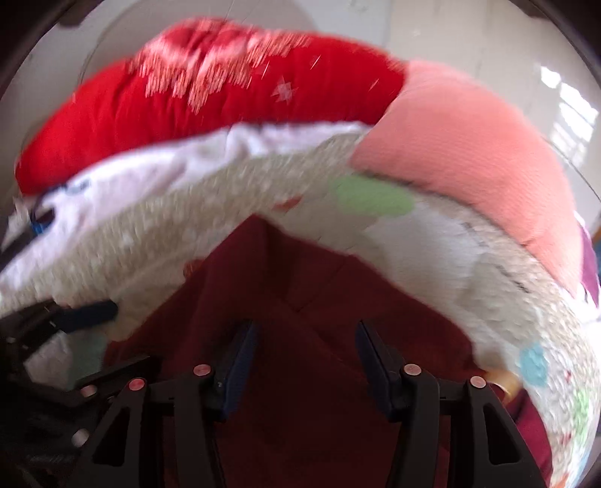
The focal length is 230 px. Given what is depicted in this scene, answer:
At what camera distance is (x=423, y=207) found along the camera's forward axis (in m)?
0.220

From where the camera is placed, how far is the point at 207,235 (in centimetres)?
18.4

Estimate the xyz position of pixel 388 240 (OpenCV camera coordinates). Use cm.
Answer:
(7.6, -2.2, 19.3)

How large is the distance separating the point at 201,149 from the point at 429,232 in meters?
0.301

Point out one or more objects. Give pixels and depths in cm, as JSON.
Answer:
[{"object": "dark red garment", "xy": [300, 285], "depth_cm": 14.6}]

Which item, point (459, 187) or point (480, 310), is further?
point (459, 187)

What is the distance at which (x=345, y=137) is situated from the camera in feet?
1.001

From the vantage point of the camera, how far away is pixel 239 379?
0.082 meters

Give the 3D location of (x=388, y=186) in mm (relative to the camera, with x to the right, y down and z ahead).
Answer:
(98, -91, 239)

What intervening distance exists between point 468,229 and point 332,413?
232 millimetres

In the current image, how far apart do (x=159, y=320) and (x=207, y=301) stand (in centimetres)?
3.5

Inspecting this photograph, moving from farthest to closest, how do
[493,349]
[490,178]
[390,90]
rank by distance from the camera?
[390,90]
[490,178]
[493,349]

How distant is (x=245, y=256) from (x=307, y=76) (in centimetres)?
32.6

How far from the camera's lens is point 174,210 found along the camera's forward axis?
0.640 feet

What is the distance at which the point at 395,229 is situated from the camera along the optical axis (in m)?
0.200

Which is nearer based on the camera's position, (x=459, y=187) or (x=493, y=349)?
(x=493, y=349)

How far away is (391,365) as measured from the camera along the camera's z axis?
0.252 ft

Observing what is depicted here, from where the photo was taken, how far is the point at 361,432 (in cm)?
9.5
